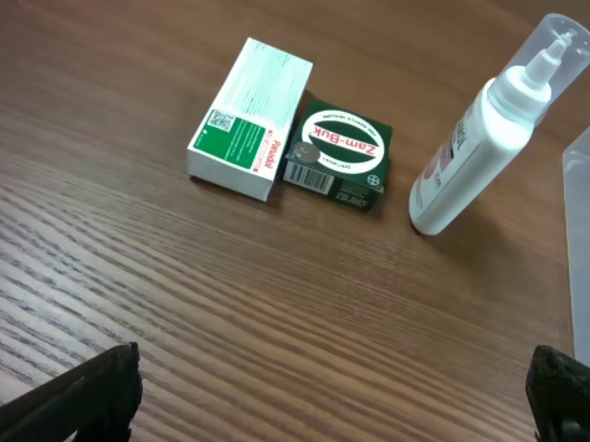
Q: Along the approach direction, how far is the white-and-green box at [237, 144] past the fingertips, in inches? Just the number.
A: 6
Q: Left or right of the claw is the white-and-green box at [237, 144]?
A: left
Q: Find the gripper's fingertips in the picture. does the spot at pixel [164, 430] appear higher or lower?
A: lower
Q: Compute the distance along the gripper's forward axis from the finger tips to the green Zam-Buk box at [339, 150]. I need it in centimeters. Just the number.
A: 18
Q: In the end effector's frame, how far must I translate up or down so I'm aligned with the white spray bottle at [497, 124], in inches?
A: 1 up
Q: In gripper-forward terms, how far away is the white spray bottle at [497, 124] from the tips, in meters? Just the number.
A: 0.13
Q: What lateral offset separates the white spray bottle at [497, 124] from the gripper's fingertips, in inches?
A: 3 right
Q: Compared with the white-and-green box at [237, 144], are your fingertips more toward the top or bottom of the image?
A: bottom
